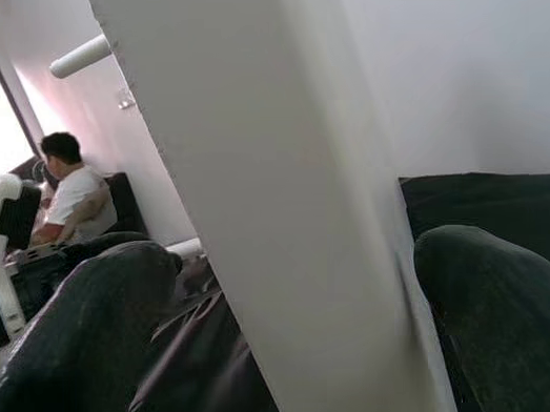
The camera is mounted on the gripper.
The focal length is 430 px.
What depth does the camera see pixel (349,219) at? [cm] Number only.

8

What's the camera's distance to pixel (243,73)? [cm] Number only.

8

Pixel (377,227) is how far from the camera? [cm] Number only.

9

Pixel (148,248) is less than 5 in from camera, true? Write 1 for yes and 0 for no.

1

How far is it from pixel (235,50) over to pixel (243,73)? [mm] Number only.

4

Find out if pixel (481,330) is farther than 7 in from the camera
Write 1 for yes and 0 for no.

0

